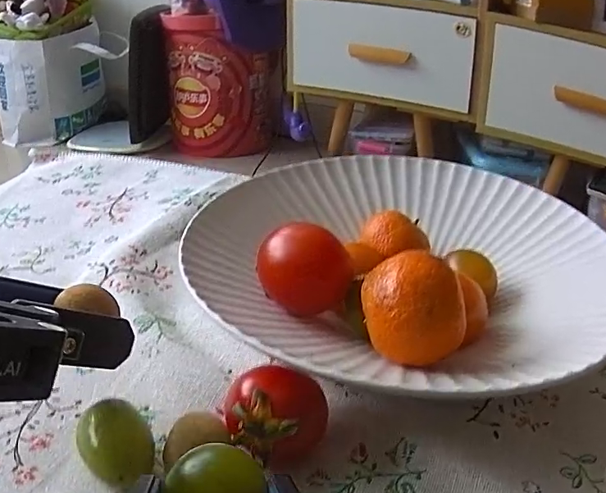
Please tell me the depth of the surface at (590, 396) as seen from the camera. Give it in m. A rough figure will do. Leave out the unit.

0.25

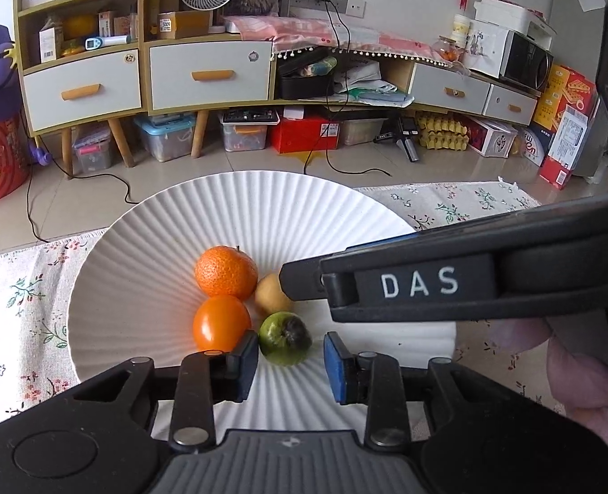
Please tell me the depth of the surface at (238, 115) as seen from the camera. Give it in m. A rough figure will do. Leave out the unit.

1.01

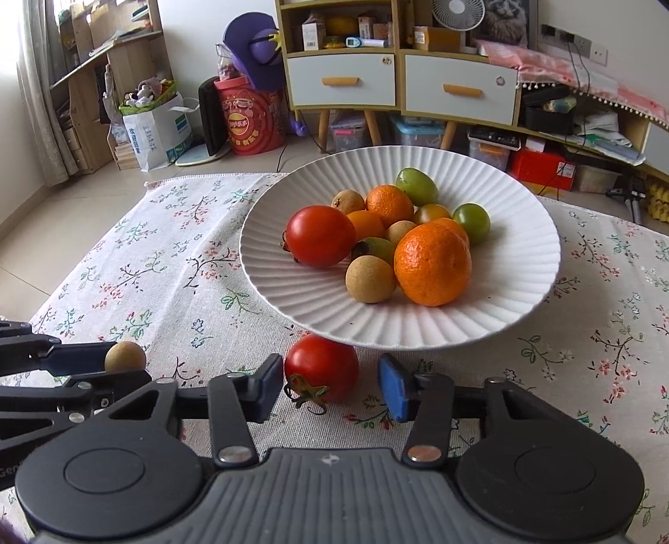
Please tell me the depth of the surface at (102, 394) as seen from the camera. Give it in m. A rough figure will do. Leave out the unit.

0.11

